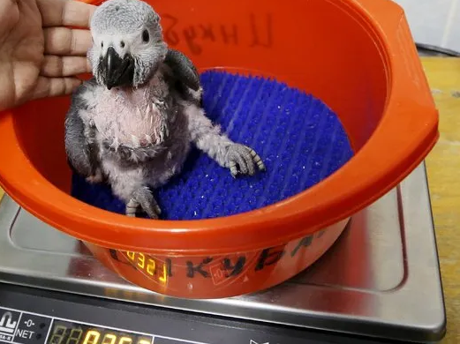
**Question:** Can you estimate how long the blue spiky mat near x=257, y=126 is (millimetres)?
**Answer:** 205 millimetres

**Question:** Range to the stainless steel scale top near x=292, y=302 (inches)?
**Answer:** 20.0 inches

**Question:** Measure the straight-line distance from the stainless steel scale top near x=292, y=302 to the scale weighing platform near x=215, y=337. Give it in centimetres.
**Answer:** 5.4 centimetres

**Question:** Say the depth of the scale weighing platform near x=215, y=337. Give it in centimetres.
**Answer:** 51.0 centimetres

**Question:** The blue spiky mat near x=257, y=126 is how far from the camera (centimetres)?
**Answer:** 64.5 centimetres

